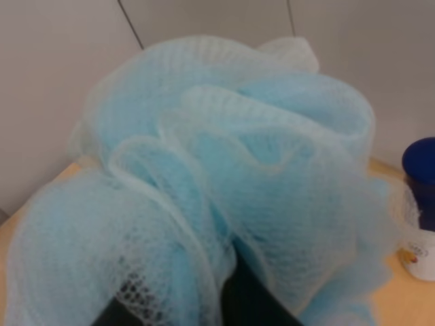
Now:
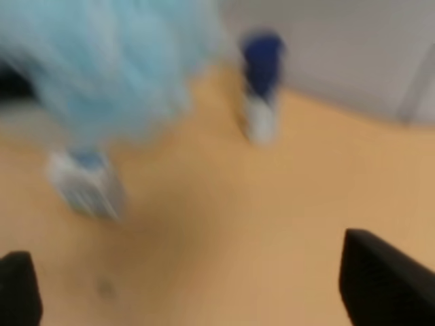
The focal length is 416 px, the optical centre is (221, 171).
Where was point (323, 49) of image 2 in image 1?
out of view
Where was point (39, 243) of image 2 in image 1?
out of view
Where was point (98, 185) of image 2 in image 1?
out of view
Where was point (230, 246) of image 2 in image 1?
out of view
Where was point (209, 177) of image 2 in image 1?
out of view
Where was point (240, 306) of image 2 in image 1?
out of view
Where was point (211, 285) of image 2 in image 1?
out of view
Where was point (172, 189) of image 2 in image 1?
out of view
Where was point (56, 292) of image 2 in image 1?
out of view
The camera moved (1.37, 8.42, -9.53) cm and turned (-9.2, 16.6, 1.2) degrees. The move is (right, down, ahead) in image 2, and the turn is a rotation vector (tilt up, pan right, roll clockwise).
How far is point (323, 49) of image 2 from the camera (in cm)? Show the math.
Same point in image 1: out of view, so can't triangulate
Estimated depth ≈ 58.6 cm
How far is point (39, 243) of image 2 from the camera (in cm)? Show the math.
Same point in image 1: out of view, so can't triangulate
Estimated depth ≈ 52.5 cm
